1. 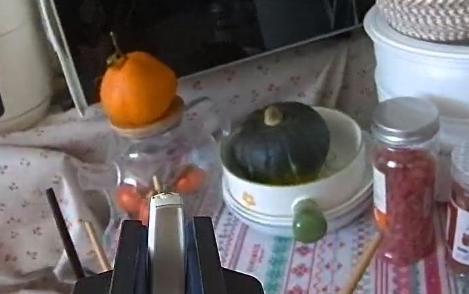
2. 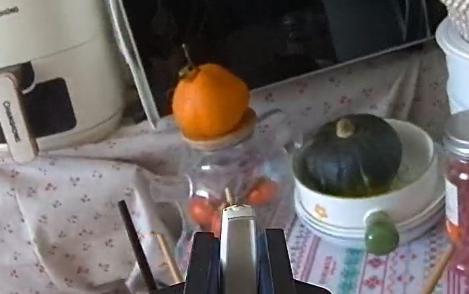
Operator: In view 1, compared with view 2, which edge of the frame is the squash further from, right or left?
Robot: Right.
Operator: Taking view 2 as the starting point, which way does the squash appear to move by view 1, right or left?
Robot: Left.
